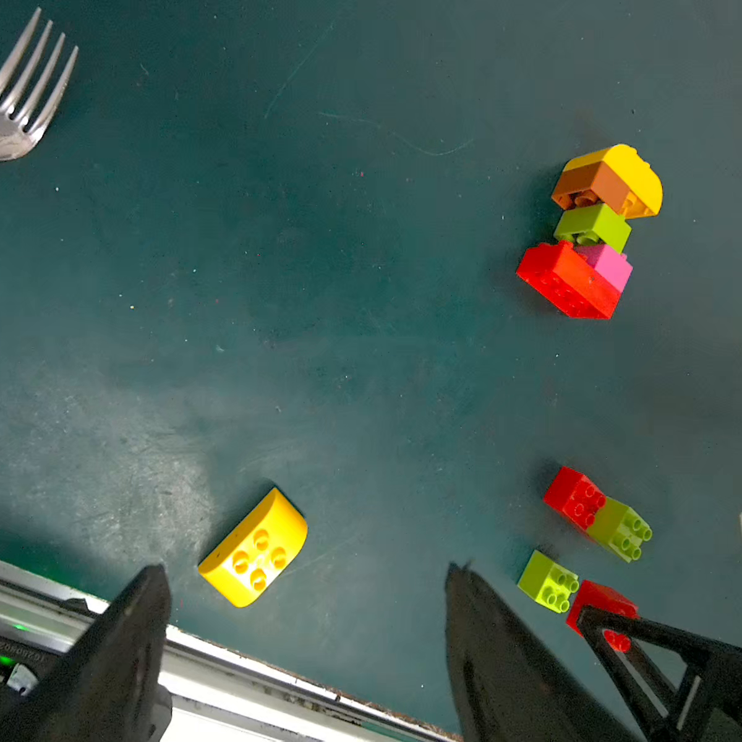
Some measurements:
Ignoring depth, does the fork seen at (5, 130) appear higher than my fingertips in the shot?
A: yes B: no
A
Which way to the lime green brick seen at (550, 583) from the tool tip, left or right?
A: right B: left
A
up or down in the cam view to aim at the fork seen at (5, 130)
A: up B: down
A
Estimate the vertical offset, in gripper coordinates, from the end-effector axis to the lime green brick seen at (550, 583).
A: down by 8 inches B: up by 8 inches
A
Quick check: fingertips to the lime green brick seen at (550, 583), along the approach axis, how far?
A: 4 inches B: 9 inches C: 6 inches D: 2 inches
C
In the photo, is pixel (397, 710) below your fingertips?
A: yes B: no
A
